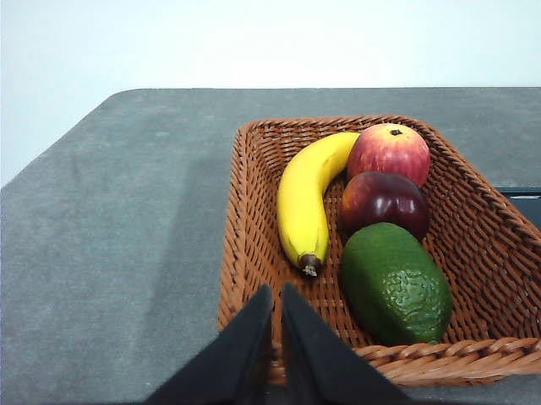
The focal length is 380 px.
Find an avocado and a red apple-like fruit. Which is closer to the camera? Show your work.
Avocado: pixel (395, 283), depth ≈ 21.3 cm
Red apple-like fruit: pixel (390, 150), depth ≈ 31.3 cm
Comparison: 21.3 < 31.3
Closer to the camera: avocado
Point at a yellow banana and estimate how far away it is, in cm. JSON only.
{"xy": [306, 199], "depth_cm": 29.1}
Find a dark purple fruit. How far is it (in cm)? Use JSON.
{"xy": [384, 201], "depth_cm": 26.9}
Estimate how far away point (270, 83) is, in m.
0.69
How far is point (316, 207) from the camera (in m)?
0.28
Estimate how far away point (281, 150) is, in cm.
39.6
